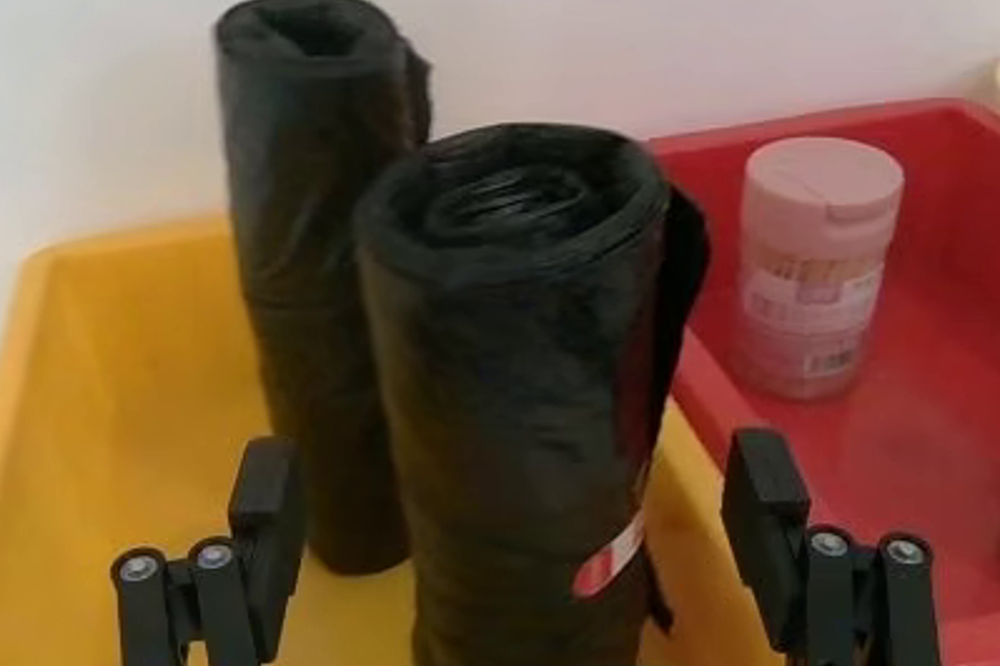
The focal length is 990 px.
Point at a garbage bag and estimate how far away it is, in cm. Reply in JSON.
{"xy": [324, 83], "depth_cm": 21.4}
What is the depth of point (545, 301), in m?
0.137
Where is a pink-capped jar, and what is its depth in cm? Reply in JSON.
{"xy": [820, 209], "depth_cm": 32.3}
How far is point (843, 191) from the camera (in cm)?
32.6
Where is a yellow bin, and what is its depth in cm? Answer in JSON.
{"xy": [124, 409], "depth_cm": 37.2}
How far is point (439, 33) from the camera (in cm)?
34.0
